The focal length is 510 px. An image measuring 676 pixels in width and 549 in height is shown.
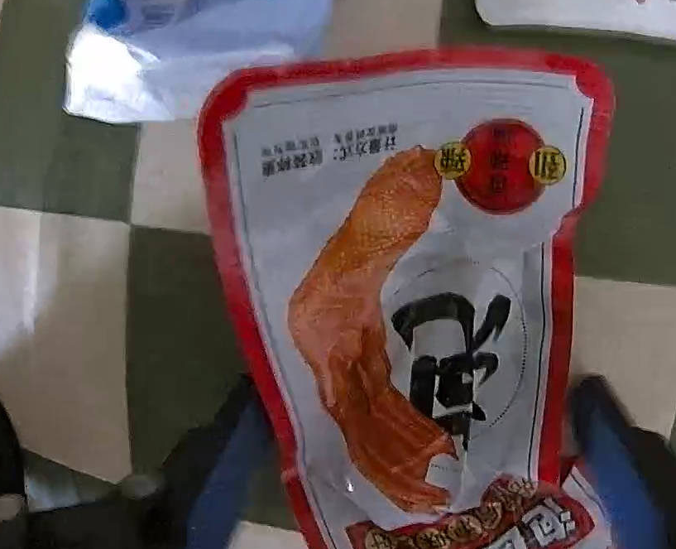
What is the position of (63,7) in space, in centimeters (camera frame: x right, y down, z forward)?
(-9.0, -8.0, 12.7)

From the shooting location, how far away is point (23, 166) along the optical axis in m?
0.13

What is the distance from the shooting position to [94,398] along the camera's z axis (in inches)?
5.43

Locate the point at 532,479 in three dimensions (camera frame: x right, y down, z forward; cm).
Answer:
(4.2, 4.7, 10.3)

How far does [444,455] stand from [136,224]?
0.313 ft

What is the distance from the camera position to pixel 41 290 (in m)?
0.14

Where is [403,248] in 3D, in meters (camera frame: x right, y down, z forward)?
(0.013, -0.005, 0.098)

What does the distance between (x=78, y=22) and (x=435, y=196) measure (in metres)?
0.12

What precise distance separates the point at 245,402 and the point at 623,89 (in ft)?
0.37

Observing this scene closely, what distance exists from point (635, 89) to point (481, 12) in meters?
0.04

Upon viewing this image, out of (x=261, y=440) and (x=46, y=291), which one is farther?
(x=46, y=291)

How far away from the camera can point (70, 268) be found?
5.29 inches

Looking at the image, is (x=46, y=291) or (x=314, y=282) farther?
(x=46, y=291)

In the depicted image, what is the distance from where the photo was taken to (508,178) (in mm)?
95

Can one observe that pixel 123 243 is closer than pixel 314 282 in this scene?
No

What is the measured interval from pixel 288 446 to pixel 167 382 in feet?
0.15

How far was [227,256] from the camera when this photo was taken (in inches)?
3.76

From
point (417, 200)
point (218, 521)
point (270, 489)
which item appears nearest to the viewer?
point (218, 521)

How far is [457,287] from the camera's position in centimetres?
9.9

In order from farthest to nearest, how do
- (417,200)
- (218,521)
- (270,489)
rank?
(270,489), (417,200), (218,521)

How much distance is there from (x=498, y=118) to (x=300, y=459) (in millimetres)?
82

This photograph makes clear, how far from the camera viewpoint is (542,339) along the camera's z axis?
0.332 feet

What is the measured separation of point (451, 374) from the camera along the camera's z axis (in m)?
0.10
